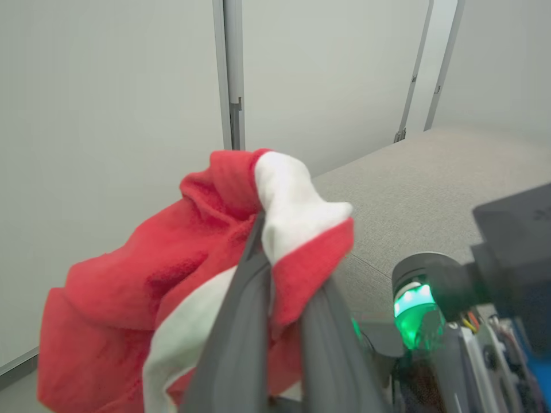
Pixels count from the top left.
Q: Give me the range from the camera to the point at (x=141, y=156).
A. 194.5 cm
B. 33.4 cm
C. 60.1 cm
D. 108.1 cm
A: C
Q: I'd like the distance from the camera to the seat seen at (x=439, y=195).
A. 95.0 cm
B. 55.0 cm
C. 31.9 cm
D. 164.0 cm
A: B
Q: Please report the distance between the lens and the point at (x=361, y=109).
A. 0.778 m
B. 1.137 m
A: B
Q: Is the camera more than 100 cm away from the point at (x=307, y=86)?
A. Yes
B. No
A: B
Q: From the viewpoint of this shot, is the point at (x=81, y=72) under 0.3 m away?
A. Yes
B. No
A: B
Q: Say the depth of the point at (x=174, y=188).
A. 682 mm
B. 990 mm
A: A
